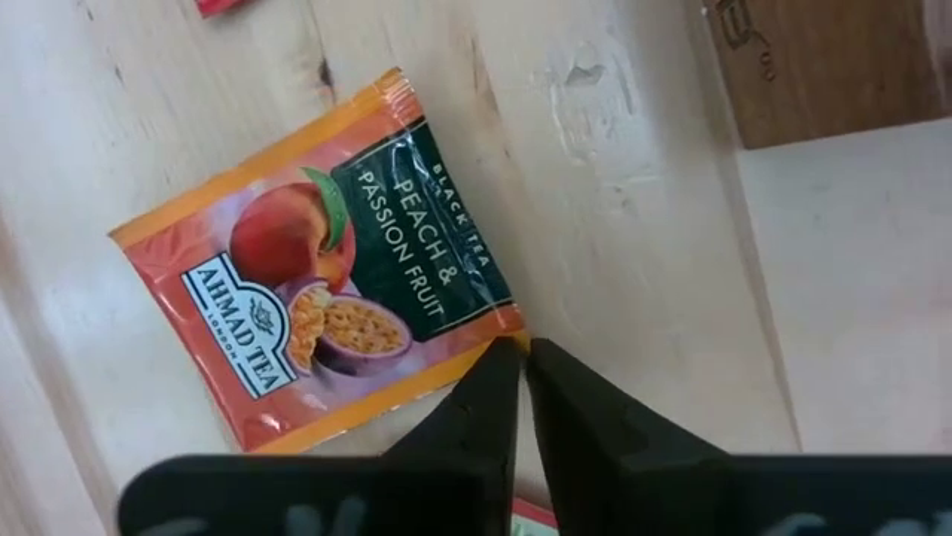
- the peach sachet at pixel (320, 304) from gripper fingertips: 1.8 in
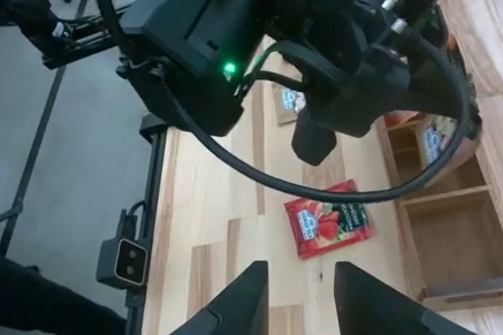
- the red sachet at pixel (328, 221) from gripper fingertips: 10.6 in
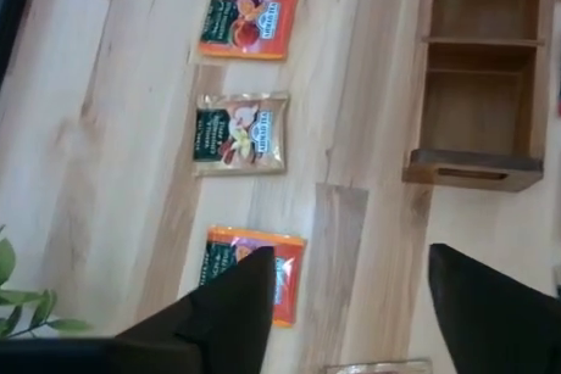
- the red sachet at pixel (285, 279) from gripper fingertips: 7.2 in
